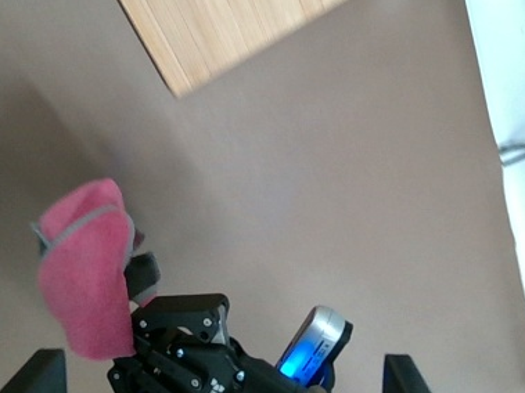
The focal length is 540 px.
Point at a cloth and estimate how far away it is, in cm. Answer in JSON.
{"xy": [86, 282], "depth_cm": 36.4}
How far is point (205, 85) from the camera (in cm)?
53.9
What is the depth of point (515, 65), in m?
0.711
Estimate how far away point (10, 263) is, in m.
0.537
